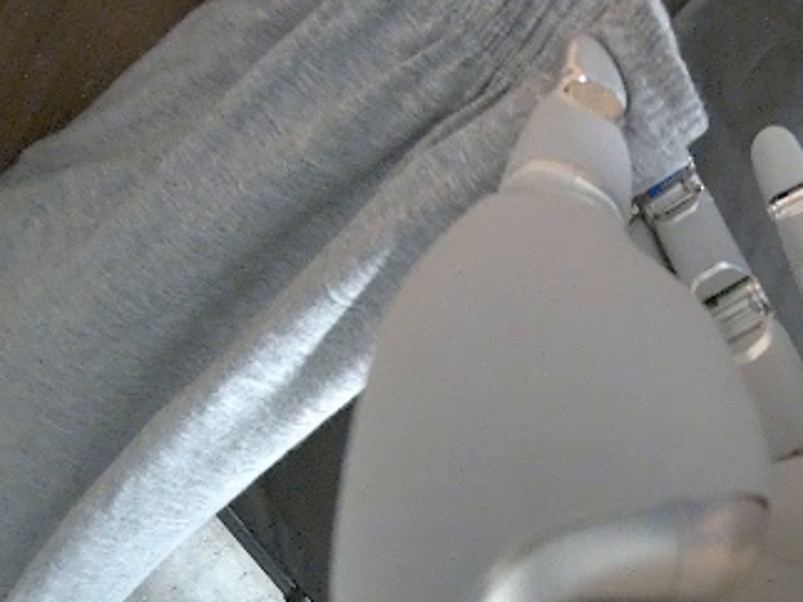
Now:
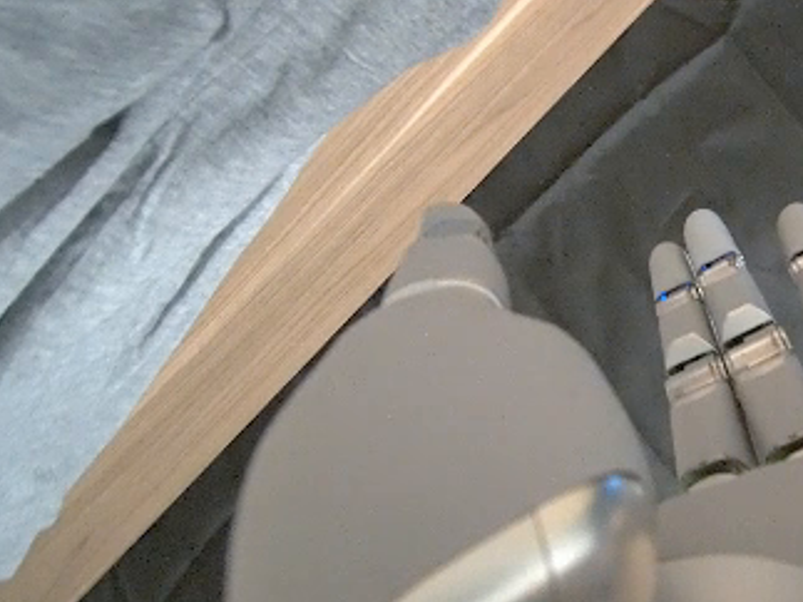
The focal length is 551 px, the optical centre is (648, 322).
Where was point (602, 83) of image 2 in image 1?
out of view
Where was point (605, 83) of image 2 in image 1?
out of view
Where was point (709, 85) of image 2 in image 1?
out of view
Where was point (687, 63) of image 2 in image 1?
out of view
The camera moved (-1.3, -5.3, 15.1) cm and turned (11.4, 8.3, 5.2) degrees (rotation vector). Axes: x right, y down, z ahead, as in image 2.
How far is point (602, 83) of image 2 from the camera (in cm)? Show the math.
In image 1: out of view, so can't triangulate
Depth by eye ≈ 53.2 cm
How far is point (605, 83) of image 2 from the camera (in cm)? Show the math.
In image 1: out of view, so can't triangulate
Depth by eye ≈ 53.1 cm
